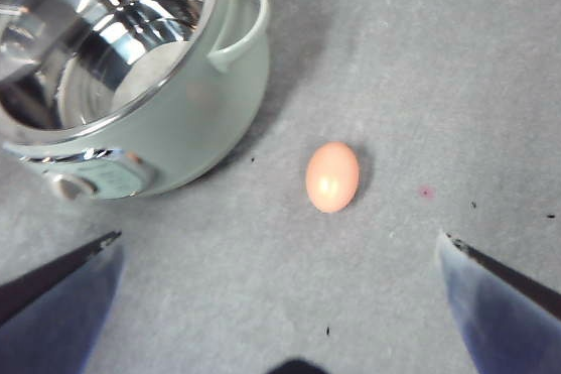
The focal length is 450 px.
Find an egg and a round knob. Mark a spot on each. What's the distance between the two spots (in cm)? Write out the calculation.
Egg: pixel (333, 166), depth ≈ 36.0 cm
Round knob: pixel (66, 187), depth ≈ 35.7 cm
Offset in the image plane ≈ 21.0 cm
Depth offset = 36.0 - 35.7 = 0.3 cm
Total distance = √(offset in the image plane² + depth offset²) = √(21.0² + 0.3²) = 21.0 cm
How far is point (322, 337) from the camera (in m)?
0.35
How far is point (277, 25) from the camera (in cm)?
48.1
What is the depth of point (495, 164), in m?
0.36
